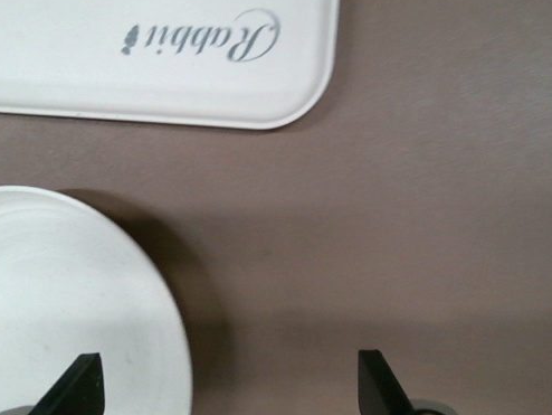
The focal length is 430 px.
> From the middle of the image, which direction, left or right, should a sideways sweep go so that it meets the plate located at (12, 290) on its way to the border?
left
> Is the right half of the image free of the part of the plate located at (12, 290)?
yes
